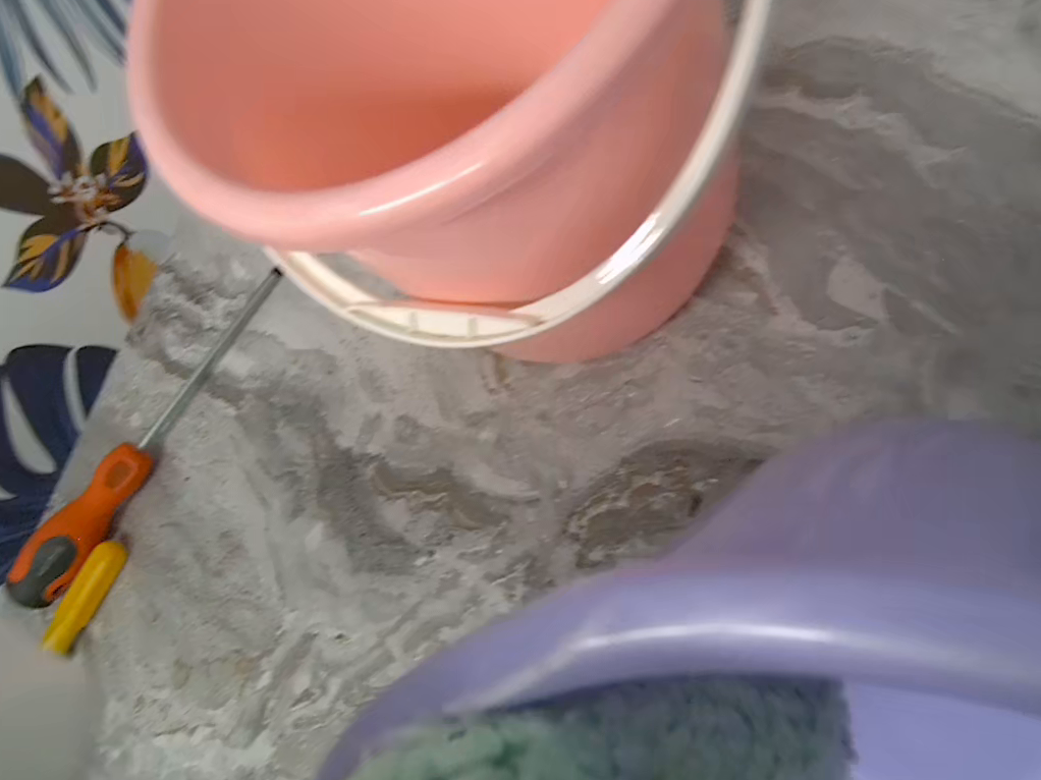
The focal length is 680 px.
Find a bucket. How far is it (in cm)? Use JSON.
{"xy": [339, 79], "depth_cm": 29.7}
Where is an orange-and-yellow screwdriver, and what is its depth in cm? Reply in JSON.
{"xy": [74, 530], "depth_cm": 41.2}
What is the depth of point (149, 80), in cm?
22.8
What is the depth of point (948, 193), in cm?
31.4
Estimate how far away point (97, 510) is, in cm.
41.6
